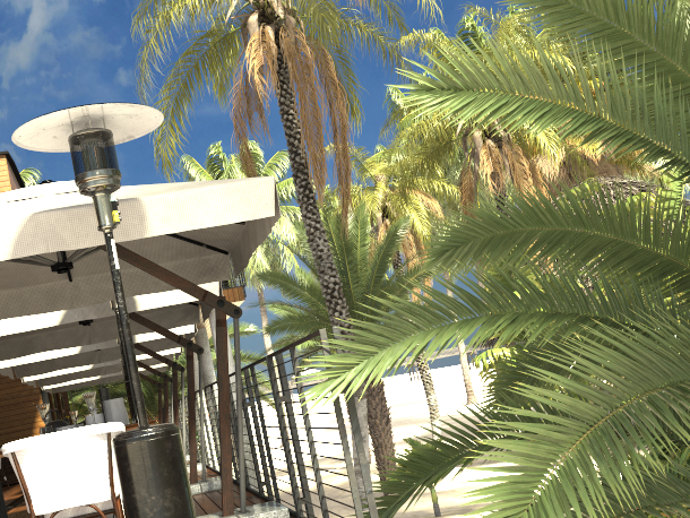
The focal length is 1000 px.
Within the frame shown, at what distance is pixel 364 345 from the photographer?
4.28m

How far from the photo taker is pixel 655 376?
318 centimetres

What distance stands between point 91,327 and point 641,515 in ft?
26.0

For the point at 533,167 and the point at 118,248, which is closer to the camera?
the point at 118,248

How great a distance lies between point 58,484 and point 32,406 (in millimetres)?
17157

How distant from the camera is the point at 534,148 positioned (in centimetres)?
2974

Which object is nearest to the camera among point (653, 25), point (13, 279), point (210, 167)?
point (653, 25)

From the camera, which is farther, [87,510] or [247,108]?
[247,108]

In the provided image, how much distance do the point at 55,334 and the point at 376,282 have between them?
1115 centimetres

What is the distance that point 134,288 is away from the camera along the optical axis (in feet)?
24.2

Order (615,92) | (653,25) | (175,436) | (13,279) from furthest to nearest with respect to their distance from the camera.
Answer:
1. (13,279)
2. (653,25)
3. (175,436)
4. (615,92)

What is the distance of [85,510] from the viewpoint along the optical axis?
5.36 m

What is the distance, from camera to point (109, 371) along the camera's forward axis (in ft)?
55.9

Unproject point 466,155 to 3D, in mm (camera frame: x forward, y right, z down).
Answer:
(22535, 2697, -2297)

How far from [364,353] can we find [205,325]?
76.3ft

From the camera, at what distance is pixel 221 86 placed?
76.4 ft

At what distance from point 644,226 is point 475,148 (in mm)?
17670

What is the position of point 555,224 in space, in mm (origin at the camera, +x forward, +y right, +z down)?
(5260, 1092, -177)

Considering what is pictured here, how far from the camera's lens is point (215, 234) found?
22.7 feet

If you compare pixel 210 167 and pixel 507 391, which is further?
pixel 210 167

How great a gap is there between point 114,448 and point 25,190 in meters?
2.12

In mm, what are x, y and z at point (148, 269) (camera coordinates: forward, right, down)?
(6212, -1224, 67)

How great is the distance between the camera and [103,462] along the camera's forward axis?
16.2 feet
